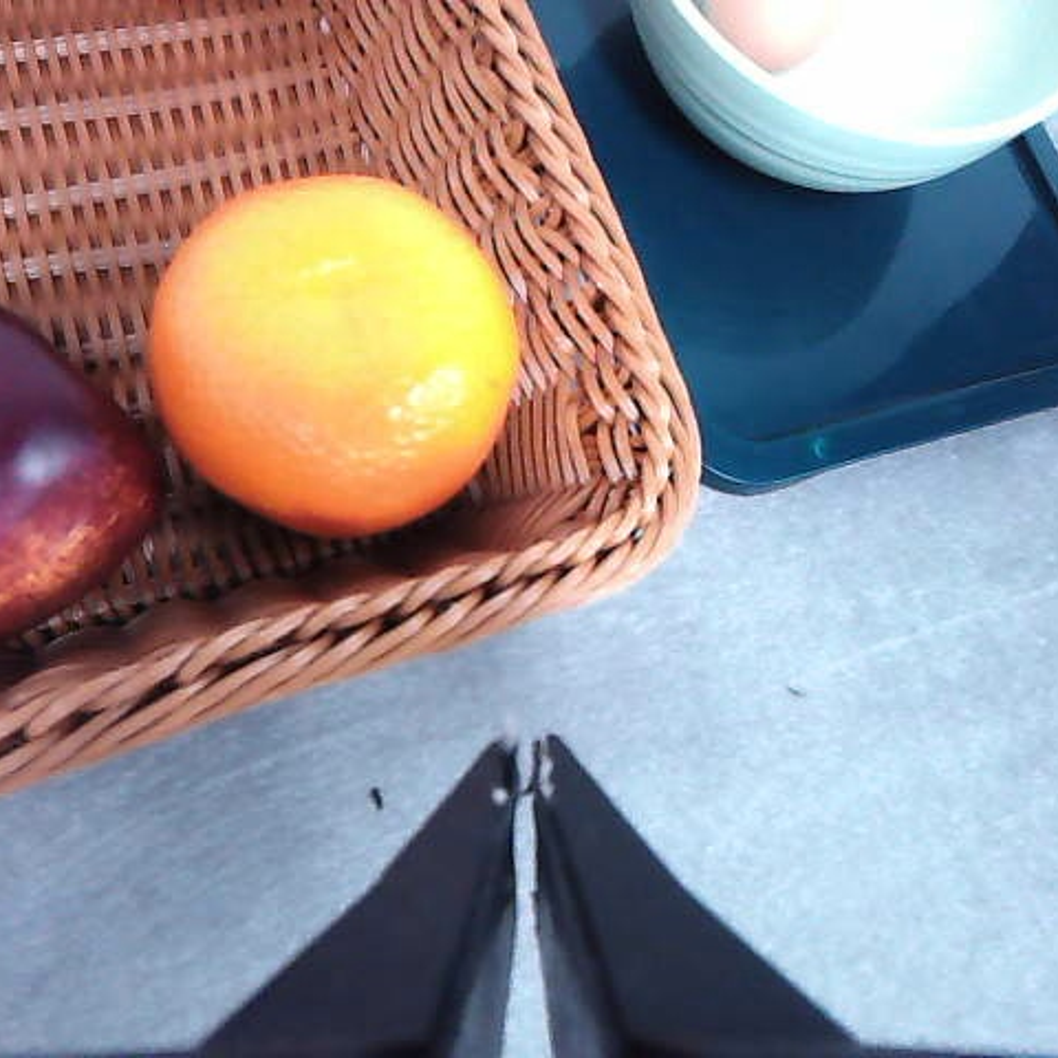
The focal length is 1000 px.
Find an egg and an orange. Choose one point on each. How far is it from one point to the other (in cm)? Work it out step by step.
Egg: at (779, 34), depth ≈ 31.5 cm
Orange: at (333, 325), depth ≈ 19.3 cm
Offset across the image ≈ 16.3 cm
Depth offset = 31.5 − 19.3 = 12.2 cm
Total distance = √(offset across the image² + depth offset²) = √(16.3² + 12.2²) = 20.4 cm
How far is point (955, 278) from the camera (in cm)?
31.3
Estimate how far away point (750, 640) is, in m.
0.268
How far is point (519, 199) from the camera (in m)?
0.234
